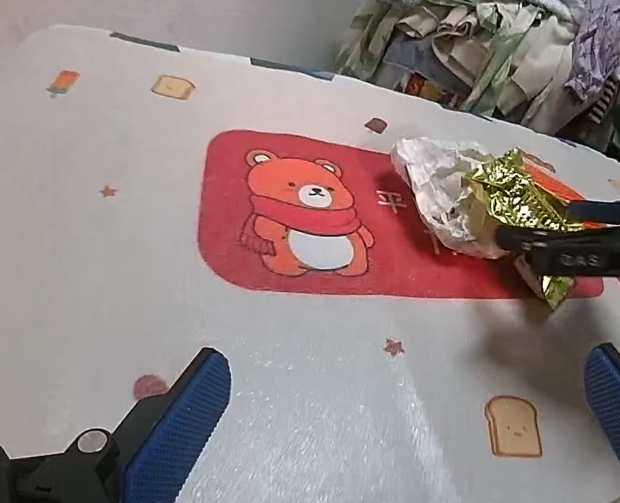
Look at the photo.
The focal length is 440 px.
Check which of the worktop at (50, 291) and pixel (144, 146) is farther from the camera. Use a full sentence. Comparing the worktop at (50, 291) with pixel (144, 146), the object at greater depth is pixel (144, 146).
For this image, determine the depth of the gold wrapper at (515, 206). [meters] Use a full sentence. The gold wrapper at (515, 206) lies at roughly 0.321 metres from the camera.
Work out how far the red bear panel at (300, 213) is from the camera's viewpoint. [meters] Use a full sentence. Measured from the camera, the red bear panel at (300, 213) is 0.330 metres away.
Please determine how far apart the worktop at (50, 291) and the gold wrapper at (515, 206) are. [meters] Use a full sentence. The distance from the worktop at (50, 291) to the gold wrapper at (515, 206) is 0.334 metres.
